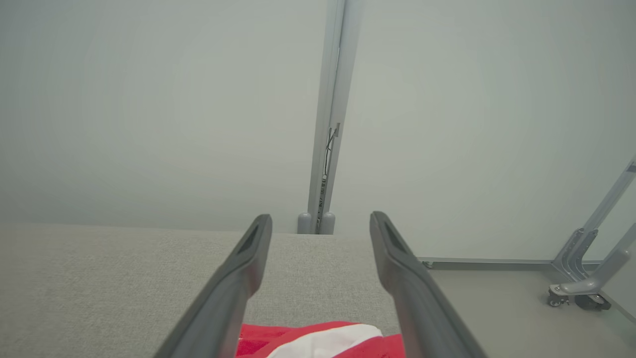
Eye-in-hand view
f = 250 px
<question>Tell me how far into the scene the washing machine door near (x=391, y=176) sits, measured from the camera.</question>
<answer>I can't find the washing machine door in this picture.</answer>
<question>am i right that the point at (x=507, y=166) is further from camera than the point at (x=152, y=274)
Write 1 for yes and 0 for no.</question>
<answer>1</answer>
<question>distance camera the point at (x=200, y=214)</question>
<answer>Around 67.3cm.</answer>
